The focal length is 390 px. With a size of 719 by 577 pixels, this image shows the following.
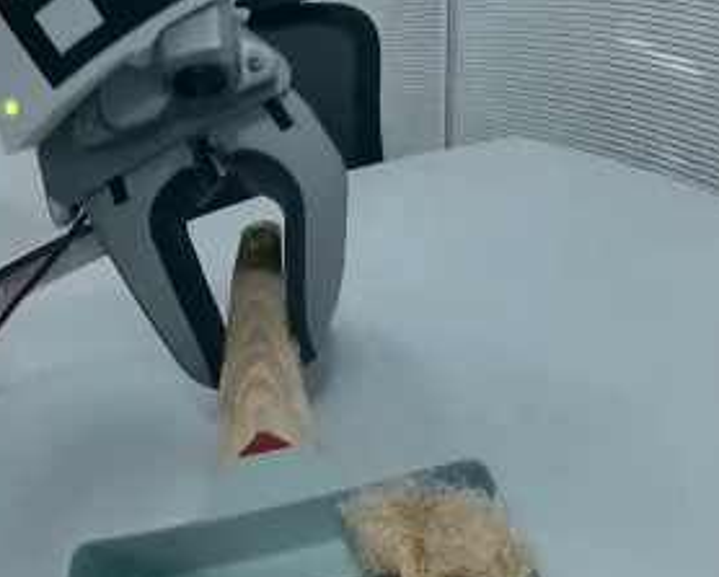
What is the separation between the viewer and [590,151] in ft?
3.549

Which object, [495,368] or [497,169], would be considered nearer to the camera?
[495,368]

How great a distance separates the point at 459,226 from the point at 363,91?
0.384m

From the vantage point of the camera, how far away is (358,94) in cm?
64.2

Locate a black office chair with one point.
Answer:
(309, 14)

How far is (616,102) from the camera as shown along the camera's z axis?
3.155 feet

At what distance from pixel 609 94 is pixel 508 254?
1015mm

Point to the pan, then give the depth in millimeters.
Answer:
[205, 567], 122 millimeters

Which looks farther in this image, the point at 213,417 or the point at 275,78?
the point at 213,417

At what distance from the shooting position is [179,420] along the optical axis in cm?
20.0

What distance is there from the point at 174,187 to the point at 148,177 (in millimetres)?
11

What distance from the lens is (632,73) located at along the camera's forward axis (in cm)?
89.7

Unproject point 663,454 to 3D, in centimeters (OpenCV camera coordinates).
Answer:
(14.4, 7.2, 14.0)

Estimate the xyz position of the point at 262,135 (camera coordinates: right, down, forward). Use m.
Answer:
(-0.037, -0.058, 0.153)

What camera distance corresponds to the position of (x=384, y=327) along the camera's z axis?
0.822 feet

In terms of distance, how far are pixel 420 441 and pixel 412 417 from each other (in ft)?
0.051

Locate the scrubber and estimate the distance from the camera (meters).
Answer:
(430, 542), 0.094 meters

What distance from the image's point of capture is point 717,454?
5.20 inches

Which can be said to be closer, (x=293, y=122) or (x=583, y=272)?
(x=293, y=122)

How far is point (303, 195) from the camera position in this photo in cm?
15.9
